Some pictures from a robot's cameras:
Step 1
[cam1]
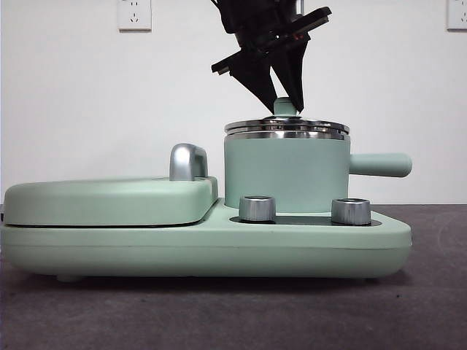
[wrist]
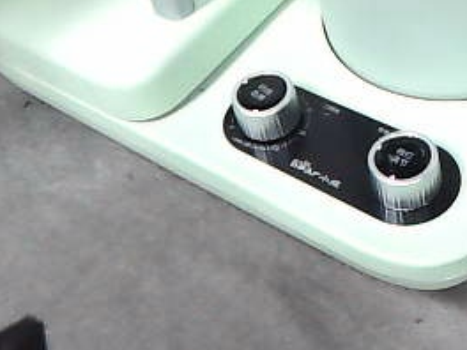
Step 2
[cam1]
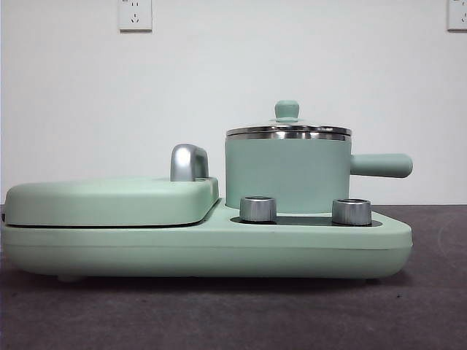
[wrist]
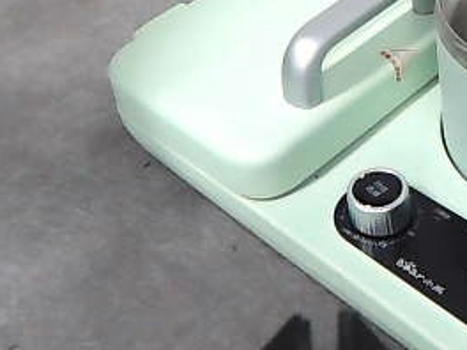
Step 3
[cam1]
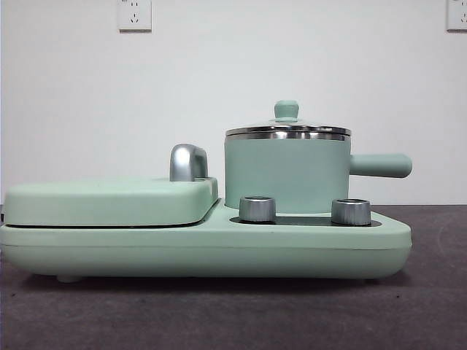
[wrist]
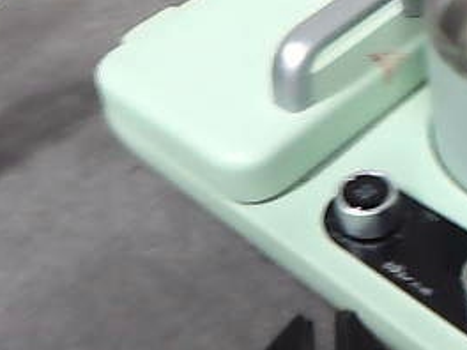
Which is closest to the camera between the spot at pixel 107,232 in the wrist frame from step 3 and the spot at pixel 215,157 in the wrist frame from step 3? the spot at pixel 215,157 in the wrist frame from step 3
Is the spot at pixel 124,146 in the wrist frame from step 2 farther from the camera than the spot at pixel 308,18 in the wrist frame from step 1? yes
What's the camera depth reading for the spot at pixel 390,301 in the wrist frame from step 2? 0.388 m
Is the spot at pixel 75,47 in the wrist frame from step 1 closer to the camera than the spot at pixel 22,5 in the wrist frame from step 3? yes
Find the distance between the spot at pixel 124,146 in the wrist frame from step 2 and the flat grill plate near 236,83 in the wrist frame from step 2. 0.149 m
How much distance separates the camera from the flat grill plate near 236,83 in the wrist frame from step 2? 0.479 m
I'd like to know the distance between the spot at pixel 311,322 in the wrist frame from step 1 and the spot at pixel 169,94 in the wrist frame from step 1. 0.142 m
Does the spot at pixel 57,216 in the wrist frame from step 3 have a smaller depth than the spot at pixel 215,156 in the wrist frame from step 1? no
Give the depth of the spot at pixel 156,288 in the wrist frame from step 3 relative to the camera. 0.498 m
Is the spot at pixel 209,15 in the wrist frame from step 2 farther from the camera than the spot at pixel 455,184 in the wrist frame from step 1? yes
